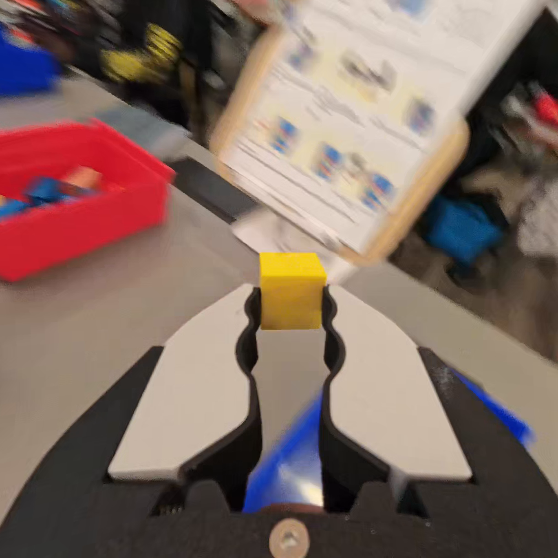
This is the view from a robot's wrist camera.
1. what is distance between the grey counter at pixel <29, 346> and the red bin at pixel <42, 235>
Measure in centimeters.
15.2 centimeters.
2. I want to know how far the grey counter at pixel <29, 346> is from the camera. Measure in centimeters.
41.7 centimeters.
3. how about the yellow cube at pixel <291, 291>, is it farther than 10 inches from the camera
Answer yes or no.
No.
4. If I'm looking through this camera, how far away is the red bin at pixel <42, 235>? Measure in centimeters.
47.2 centimeters.
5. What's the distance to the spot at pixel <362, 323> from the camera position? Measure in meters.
0.101 meters.
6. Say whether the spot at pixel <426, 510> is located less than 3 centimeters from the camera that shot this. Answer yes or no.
No.
